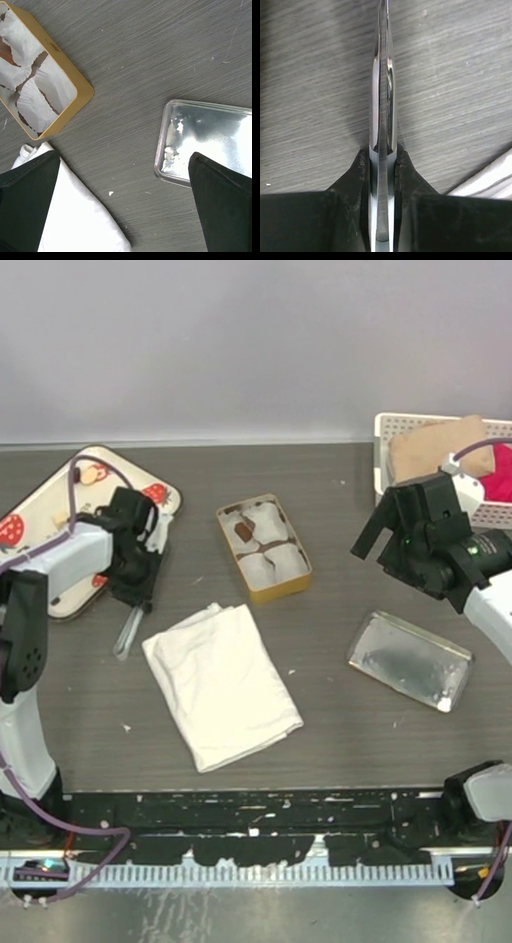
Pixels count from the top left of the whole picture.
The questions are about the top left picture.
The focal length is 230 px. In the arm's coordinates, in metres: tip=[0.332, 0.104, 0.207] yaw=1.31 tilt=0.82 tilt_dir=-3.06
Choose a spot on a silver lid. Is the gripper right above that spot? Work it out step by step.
Silver lid: at (237, 142)
Where the gripper would land: (169, 126)
Error right in the picture ≈ 0.093 m
Error up in the picture ≈ -0.018 m
Picture right, in the arm's axes = (cos(yaw), sin(yaw)) = (cos(1.31), sin(1.31)) = (0.258, 0.966)
Picture up, in the arm's axes = (-sin(yaw), cos(yaw)) = (-0.966, 0.258)
Move = error right × picture right + error up × picture up = 0.093 × (0.258, 0.966) + (-0.018) × (-0.966, 0.258) = (0.041, 0.085) m
New position = tip + move = (0.332, 0.104) + (0.041, 0.085) = (0.373, 0.189) m
Distance to move = √(0.041² + 0.085²) = 0.094 m
Lined up (within 0.02 m)? 0.094 ≥ 0.02, so no
